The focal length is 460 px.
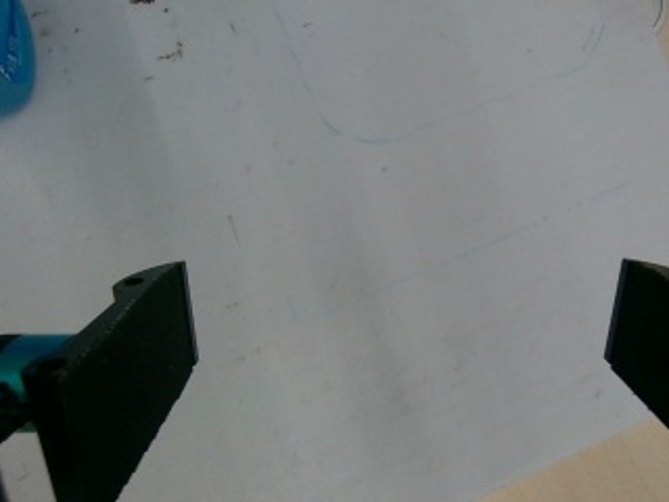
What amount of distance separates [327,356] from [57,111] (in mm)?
187

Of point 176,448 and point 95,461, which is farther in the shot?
point 176,448

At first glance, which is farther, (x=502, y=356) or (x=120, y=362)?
(x=502, y=356)

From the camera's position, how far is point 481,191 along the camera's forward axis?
0.246 m

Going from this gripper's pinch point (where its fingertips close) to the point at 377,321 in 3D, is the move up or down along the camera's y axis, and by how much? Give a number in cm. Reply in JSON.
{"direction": "down", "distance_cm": 3.1}

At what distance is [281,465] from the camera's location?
0.234m

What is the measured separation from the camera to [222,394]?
0.234 m

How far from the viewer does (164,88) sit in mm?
240

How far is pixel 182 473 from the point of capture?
0.759 ft

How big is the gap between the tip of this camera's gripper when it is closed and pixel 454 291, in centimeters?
14.1

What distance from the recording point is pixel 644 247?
0.250 meters

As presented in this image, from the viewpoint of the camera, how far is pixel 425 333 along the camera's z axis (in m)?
0.241

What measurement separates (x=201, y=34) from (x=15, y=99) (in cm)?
9.6

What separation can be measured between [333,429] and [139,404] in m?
0.174

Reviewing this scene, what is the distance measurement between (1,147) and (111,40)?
0.078 metres

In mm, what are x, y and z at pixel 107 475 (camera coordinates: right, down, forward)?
(-34, 34, 69)

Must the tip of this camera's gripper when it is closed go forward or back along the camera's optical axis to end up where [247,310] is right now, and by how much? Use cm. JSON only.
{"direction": "forward", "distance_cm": 12.5}

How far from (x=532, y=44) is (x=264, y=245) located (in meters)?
0.187

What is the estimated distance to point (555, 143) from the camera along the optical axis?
0.818 ft

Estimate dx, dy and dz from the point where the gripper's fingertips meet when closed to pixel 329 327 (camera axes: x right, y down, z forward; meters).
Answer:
(-0.015, 0.033, 0.126)

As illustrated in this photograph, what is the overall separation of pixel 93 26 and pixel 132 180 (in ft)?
0.277

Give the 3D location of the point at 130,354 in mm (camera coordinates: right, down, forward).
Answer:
(-34, 17, 77)

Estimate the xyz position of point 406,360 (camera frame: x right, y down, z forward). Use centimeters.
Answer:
(3.8, 5.8, 23.9)

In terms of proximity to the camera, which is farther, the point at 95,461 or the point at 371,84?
the point at 371,84

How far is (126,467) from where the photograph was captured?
74mm
